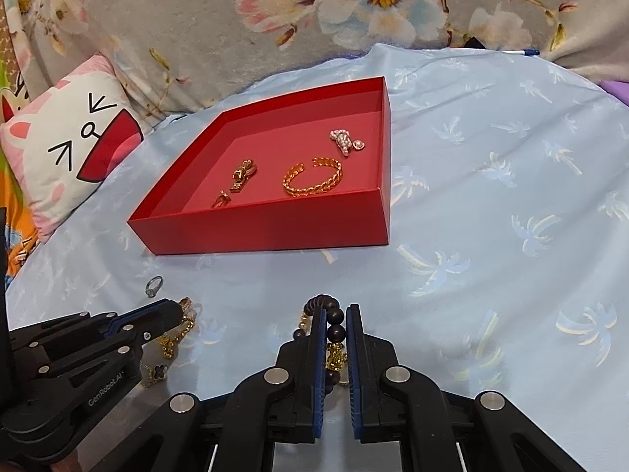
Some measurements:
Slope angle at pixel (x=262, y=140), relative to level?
About 3 degrees.
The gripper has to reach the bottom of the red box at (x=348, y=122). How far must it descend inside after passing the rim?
About 4.7 cm.
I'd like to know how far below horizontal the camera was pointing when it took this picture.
About 42 degrees.
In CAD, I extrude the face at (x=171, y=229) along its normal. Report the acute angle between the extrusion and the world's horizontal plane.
About 0 degrees.
